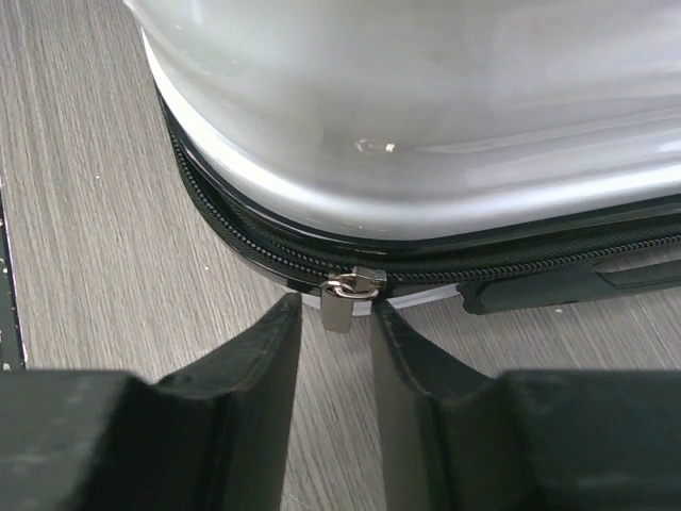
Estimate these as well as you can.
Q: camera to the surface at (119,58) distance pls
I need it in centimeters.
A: 28.0 cm
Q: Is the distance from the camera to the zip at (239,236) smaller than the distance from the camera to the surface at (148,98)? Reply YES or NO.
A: YES
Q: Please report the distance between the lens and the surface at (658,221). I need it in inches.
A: 5.2 in
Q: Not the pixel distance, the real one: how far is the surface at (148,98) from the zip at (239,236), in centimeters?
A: 20.0 cm
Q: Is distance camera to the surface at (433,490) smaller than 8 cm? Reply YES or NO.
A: YES
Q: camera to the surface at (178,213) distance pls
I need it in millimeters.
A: 249 mm
